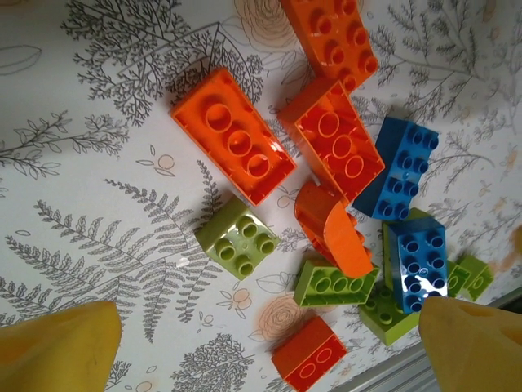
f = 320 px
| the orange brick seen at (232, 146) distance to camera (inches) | 6.1 |
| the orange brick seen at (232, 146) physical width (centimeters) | 3.1 |
